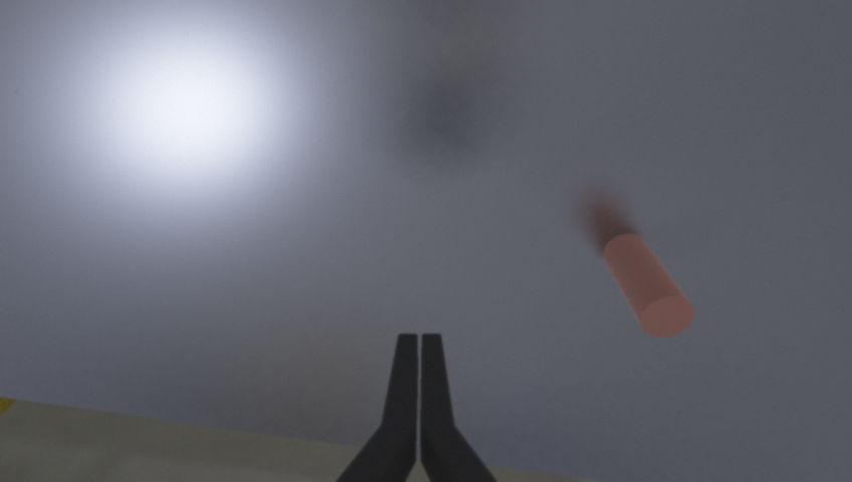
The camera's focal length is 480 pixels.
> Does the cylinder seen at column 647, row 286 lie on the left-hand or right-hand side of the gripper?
To line up with the cylinder seen at column 647, row 286, the gripper must shift right.
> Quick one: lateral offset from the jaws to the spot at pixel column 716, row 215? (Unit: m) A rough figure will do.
To be in line with the spot at pixel column 716, row 215, the fingertips should slide 0.12 m to the right.
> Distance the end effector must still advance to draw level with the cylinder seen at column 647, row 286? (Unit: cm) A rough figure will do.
The axial distance from the jaws to the cylinder seen at column 647, row 286 is 4 cm.
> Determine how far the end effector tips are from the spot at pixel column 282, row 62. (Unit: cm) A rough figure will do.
Right now, the spot at pixel column 282, row 62 is 11 cm from the gripper tips.
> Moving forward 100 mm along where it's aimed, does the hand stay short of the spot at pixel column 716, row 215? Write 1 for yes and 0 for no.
0
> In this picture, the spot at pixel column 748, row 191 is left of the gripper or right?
The lateral correction needed for the spot at pixel column 748, row 191 is to the right.
